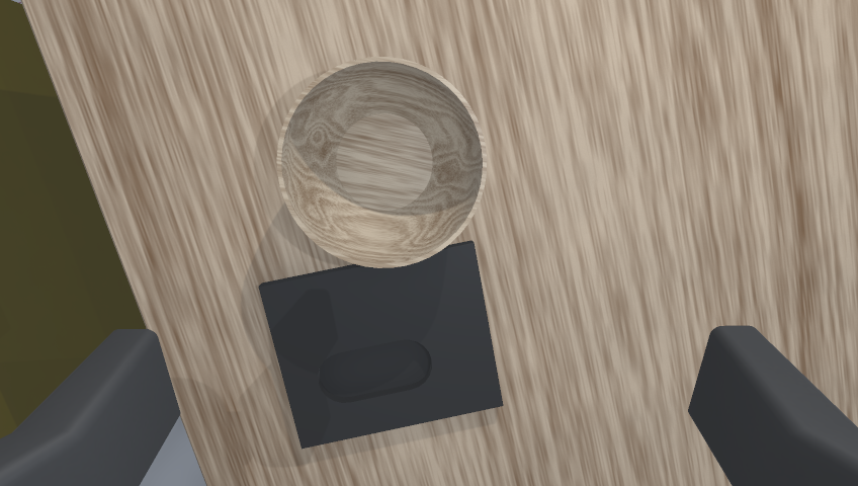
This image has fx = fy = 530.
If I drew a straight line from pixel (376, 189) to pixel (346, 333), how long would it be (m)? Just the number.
0.108
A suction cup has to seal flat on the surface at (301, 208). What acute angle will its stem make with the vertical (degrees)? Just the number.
77
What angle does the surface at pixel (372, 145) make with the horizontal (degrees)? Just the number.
0
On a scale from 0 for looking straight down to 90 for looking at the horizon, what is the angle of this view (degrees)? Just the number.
11
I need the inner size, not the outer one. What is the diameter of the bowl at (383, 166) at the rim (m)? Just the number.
0.121
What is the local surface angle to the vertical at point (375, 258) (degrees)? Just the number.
12
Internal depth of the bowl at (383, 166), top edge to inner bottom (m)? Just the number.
0.056
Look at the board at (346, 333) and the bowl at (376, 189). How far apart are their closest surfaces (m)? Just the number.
0.022
